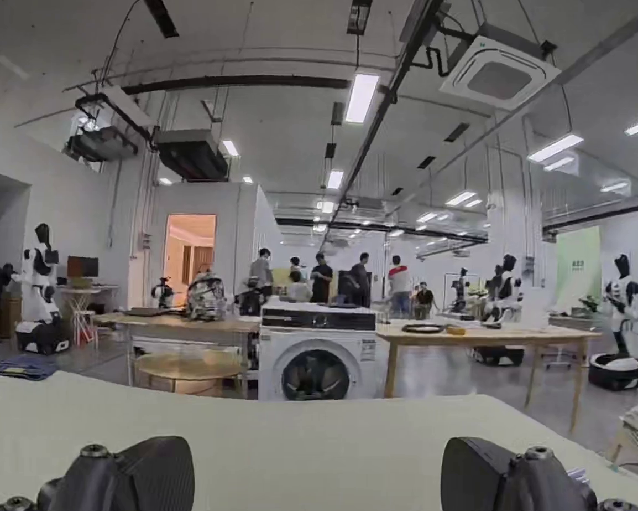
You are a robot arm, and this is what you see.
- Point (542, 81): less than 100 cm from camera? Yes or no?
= No
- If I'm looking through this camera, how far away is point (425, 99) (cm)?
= 643.5
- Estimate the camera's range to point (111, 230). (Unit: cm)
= 552.2
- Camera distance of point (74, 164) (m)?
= 4.551
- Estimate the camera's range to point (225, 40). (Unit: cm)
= 478.0
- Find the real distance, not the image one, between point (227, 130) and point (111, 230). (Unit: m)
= 4.262
